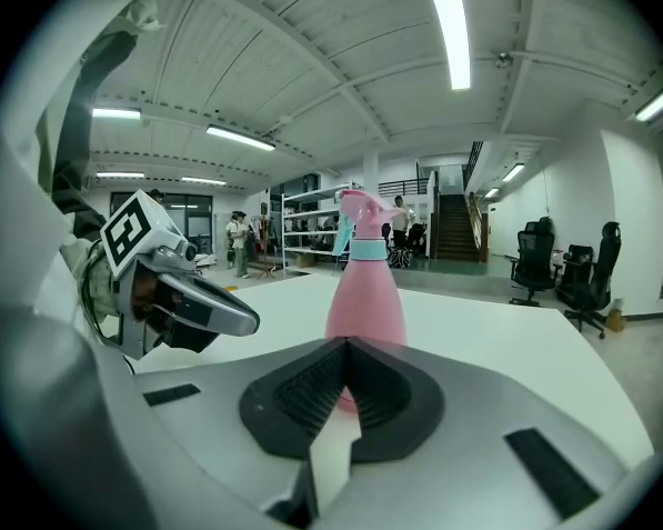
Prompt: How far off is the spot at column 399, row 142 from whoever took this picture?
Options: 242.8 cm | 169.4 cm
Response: 242.8 cm

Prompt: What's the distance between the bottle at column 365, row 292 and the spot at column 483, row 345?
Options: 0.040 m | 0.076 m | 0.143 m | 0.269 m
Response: 0.269 m

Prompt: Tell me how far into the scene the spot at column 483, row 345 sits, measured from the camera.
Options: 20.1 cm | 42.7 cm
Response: 20.1 cm

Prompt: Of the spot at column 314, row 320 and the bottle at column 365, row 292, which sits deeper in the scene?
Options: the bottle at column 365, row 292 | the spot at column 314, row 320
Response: the spot at column 314, row 320

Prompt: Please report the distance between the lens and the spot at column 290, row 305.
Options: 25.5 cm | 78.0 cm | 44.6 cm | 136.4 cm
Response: 44.6 cm

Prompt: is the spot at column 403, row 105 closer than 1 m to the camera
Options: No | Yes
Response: No

